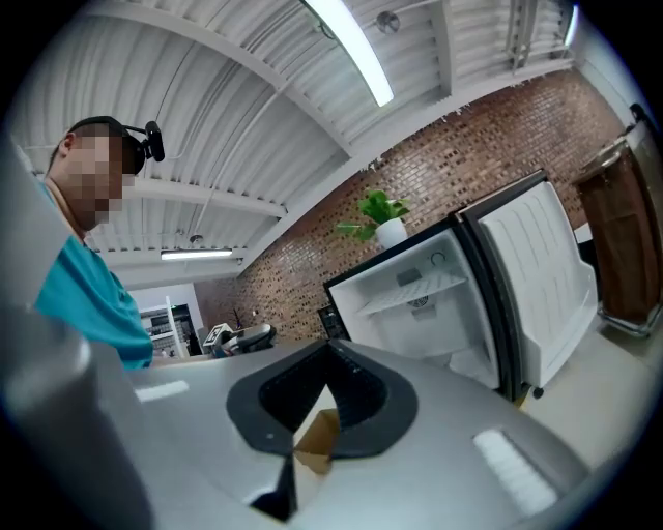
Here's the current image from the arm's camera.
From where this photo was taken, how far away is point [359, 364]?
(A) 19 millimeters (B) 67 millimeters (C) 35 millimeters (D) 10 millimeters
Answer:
(B)
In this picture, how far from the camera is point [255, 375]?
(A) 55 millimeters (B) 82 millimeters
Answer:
(A)
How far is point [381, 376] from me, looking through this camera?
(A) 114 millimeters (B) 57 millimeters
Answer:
(B)
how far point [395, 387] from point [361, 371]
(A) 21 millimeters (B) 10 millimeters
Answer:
(A)
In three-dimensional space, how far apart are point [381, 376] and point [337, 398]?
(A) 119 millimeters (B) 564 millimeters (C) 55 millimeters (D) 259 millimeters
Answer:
(C)
